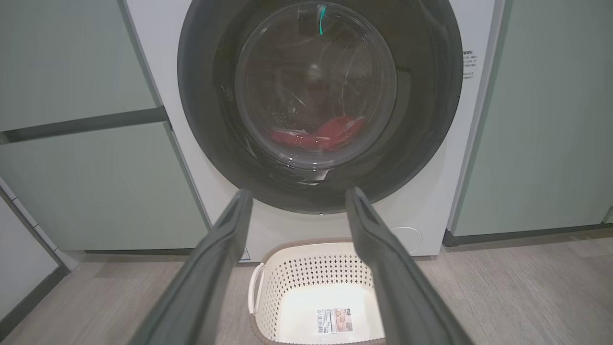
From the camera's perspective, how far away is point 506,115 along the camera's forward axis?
461mm

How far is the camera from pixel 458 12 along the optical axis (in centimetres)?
36.4

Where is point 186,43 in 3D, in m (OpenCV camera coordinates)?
(-0.197, -0.226, 0.377)

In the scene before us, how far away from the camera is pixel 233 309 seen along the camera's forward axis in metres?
0.632

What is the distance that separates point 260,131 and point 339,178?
207 mm

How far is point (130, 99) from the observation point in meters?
0.485

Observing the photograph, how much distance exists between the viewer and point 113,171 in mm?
591

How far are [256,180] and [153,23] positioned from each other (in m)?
0.341

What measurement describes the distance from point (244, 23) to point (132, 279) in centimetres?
85.7

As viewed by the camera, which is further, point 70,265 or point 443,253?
point 70,265

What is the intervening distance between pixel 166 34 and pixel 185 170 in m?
0.292

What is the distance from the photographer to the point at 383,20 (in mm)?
365

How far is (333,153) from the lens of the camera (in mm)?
565

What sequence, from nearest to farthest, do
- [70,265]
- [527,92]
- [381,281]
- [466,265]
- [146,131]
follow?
[381,281] → [527,92] → [146,131] → [466,265] → [70,265]

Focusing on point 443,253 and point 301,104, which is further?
point 443,253

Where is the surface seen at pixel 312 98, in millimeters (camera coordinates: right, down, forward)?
(14, -179, 503)

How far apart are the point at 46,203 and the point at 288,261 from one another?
755mm

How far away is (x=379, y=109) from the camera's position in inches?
18.92

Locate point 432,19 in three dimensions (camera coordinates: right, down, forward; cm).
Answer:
(19.1, -24.6, 34.6)

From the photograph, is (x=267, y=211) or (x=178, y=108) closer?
(x=178, y=108)

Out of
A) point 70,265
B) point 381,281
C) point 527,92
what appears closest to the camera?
point 381,281

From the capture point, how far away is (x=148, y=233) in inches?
27.64

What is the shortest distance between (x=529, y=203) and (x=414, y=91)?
0.462 meters
